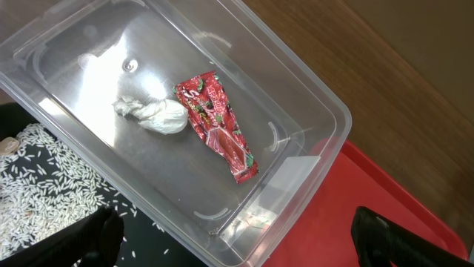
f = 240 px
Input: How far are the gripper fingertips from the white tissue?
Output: approx. 0.176 m
